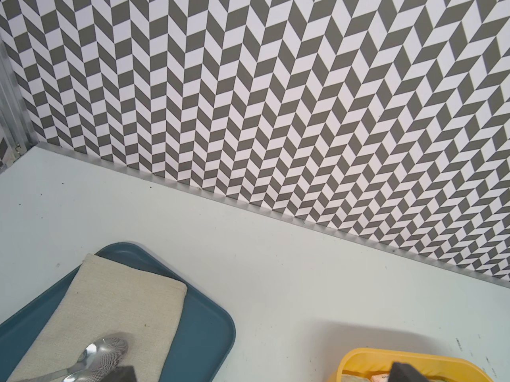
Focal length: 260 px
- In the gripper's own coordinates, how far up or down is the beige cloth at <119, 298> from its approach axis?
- Move 16.0 centimetres down.
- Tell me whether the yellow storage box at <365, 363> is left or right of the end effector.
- Pretty sure it's right.
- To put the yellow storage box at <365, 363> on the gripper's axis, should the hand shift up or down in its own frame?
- It's down in the gripper's frame.
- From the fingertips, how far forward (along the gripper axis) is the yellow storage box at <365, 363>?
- 17.0 centimetres or so.
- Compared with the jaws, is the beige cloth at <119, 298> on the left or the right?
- I'd say left.
